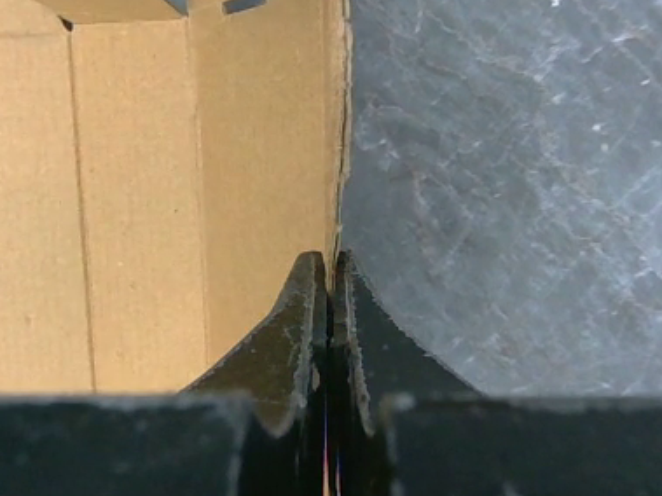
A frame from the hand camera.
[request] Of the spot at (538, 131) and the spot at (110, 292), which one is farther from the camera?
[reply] the spot at (538, 131)
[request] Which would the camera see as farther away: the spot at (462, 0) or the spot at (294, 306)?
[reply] the spot at (462, 0)
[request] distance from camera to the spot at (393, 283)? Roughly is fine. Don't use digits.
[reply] thirty-one centimetres
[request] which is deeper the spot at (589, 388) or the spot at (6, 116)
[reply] the spot at (589, 388)
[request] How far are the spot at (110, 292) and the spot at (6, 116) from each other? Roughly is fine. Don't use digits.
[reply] eight centimetres
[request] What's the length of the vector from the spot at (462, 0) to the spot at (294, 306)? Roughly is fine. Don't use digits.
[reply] twenty-two centimetres
